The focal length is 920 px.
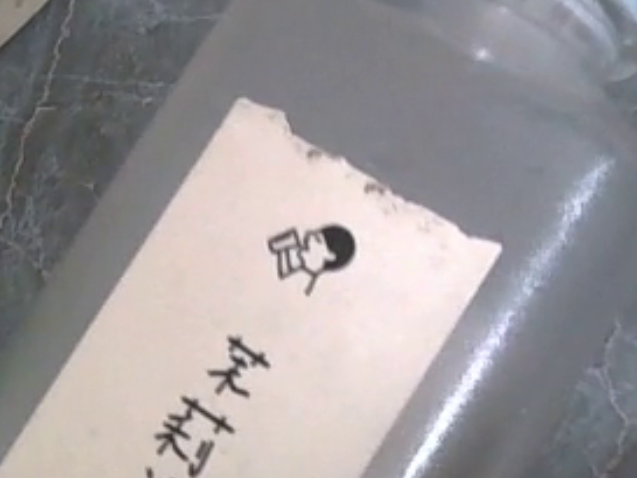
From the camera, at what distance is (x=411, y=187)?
0.09 metres

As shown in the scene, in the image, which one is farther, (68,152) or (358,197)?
(68,152)

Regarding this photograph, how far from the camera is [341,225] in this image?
92 mm

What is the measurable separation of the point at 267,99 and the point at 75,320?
0.099 feet

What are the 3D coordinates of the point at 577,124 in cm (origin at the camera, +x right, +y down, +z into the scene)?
(2.6, -1.2, 9.4)

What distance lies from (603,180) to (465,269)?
1.7 centimetres

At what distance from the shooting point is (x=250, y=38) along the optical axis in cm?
9.8

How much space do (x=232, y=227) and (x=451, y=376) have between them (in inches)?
1.04

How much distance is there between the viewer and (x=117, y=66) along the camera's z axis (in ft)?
0.53

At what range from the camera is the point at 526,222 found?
0.09 meters

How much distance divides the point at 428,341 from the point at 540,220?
16 mm

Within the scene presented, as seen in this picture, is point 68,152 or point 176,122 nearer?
point 176,122

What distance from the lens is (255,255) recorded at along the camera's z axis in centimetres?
9.2

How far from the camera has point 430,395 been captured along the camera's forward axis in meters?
0.09

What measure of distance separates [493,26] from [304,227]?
3.3cm

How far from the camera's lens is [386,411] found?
0.09m

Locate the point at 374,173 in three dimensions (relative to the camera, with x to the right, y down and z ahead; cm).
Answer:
(0.6, -0.6, 9.2)

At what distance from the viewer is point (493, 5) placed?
0.354 feet

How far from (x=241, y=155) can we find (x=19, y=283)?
77 millimetres

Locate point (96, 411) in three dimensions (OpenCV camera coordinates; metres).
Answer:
(-0.022, 0.017, 0.091)

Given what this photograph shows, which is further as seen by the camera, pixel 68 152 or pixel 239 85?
pixel 68 152
